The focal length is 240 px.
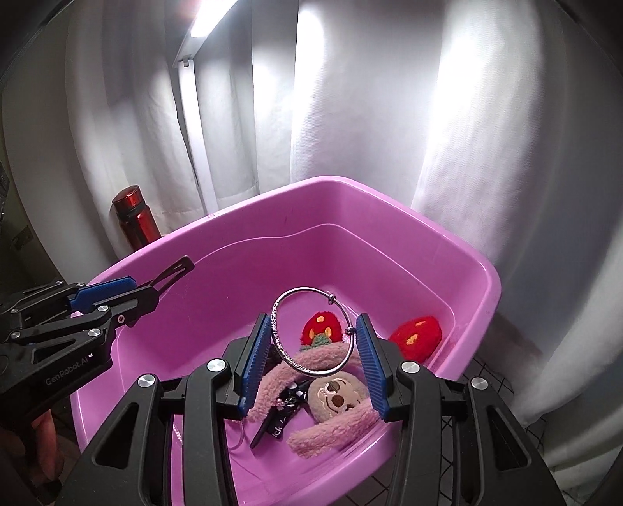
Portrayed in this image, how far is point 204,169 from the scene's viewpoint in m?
0.416

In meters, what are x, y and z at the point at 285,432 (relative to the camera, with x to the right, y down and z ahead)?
(-0.033, 0.201, 0.236)

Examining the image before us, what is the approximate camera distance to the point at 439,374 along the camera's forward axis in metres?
0.112

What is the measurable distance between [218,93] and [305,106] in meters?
0.239

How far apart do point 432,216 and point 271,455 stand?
1.083 feet

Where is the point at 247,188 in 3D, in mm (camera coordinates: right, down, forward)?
(-156, -181, 539)

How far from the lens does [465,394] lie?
0.062 m

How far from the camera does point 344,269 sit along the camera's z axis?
0.347 meters

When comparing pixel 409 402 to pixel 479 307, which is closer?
pixel 409 402

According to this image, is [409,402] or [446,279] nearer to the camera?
[409,402]

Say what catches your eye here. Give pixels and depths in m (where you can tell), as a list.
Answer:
- pink plastic tub (428, 225): 0.216 m
- clip (175, 273)
- silver bangle (312, 330)
- red bottle (136, 218): 0.350 m

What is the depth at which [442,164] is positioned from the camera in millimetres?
194

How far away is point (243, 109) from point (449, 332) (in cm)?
54.2

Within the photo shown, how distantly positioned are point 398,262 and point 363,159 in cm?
16.5

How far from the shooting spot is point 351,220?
30.0 cm

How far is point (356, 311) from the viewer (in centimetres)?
35.7

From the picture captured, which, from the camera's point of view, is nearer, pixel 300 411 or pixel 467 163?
pixel 467 163

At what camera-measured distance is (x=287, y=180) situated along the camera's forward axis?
0.493 m
